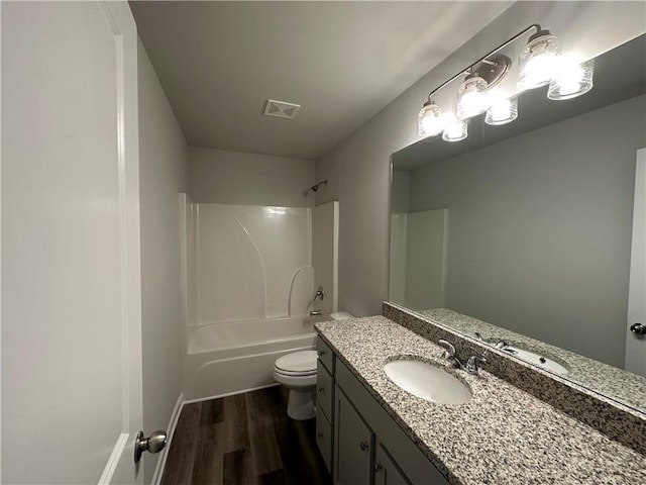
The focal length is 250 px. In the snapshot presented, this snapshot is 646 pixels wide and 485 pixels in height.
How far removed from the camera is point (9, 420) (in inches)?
11.4

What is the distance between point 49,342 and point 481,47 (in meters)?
1.78

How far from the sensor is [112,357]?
0.57m

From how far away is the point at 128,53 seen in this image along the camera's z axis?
0.69 meters

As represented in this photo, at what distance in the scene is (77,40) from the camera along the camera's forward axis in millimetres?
453

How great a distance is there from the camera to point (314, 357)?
2250 millimetres

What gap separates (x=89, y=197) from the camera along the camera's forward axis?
0.48 m

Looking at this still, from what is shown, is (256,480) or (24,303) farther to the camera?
(256,480)

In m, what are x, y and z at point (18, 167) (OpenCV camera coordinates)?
(-0.38, -0.09, 0.31)

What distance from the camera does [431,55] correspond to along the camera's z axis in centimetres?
136

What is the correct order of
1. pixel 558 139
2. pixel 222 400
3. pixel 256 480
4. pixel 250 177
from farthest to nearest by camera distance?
pixel 250 177, pixel 222 400, pixel 256 480, pixel 558 139

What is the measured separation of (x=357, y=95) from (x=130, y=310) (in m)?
1.78

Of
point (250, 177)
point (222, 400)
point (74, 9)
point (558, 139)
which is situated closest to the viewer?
point (74, 9)

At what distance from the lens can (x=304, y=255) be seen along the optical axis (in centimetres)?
337

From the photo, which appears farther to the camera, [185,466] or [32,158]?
[185,466]

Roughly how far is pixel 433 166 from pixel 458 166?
167 millimetres

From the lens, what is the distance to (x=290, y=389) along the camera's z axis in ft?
6.72

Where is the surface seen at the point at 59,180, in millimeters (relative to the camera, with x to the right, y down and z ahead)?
(-408, -96, 392)

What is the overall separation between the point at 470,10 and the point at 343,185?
1546 millimetres

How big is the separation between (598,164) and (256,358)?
2660mm

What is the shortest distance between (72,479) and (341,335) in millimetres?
1224

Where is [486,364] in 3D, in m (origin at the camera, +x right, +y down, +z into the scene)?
(0.73, 0.54, 1.14)
